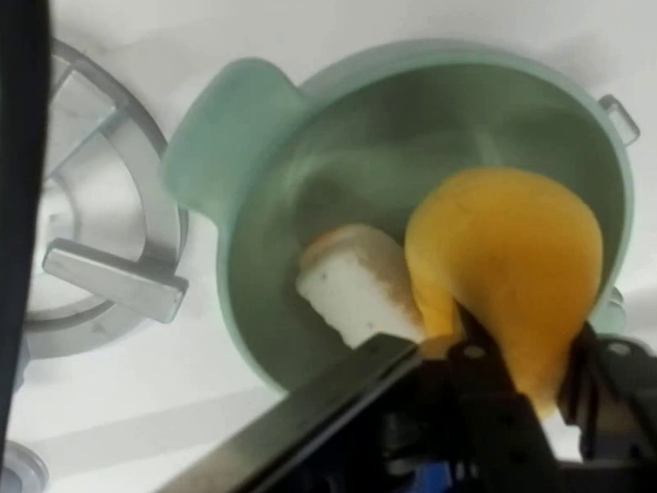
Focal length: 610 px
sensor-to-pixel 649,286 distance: 25.5 centimetres
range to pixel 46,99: 21.3 centimetres
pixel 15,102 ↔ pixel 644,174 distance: 22.7 centimetres
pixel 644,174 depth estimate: 23.2 centimetres
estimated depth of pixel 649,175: 23.2 centimetres
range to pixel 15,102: 21.2 centimetres
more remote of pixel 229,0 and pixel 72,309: pixel 72,309
